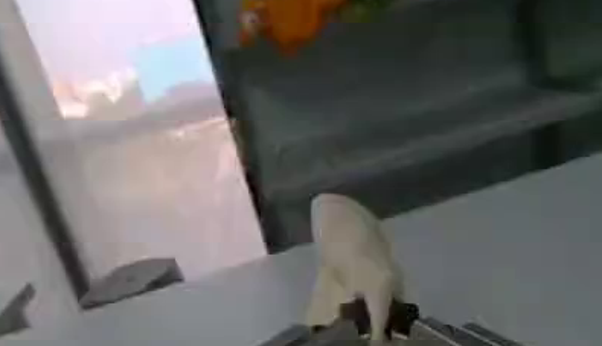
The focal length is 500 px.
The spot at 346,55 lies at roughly 147.8 centimeters from the camera.
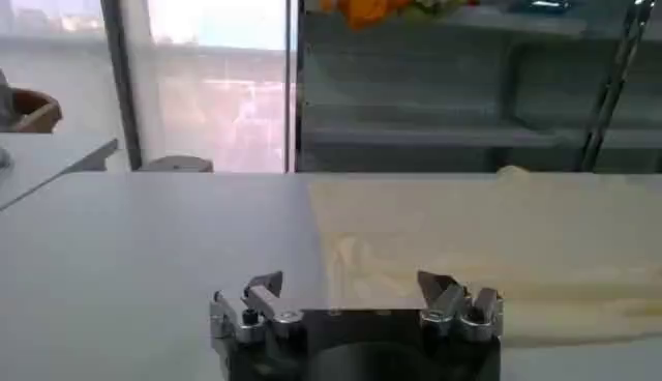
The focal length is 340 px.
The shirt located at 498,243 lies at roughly 35.5 centimeters from the camera.
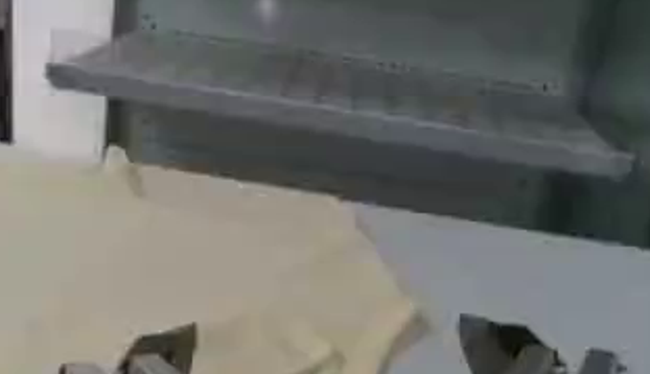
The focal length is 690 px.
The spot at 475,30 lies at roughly 132.5 centimeters from the camera.
